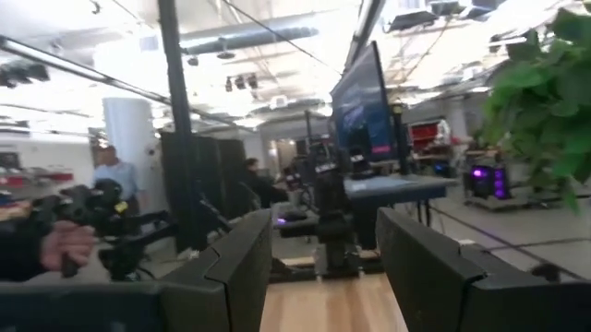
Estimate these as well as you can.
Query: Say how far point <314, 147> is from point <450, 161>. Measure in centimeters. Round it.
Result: Somewhere around 535cm.
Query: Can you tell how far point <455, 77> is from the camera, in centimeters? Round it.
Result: 502cm or so.
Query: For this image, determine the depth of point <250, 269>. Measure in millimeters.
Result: Roughly 74mm from the viewpoint.
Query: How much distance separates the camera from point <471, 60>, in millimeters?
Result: Close to 4951mm.
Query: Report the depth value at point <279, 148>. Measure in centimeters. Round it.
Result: That's 508cm.
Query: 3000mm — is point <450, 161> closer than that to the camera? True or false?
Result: False.
